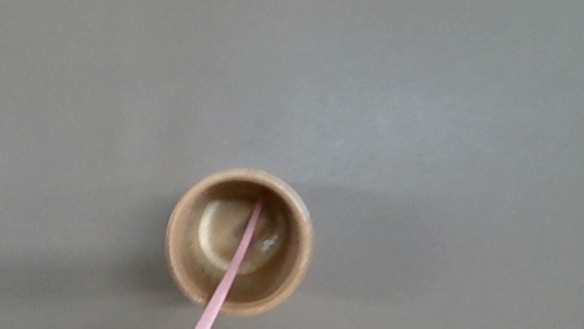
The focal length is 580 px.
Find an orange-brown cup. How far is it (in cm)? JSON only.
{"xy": [209, 218], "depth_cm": 40.8}
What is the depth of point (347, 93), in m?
0.433
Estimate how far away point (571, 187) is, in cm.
43.3
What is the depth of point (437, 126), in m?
0.433
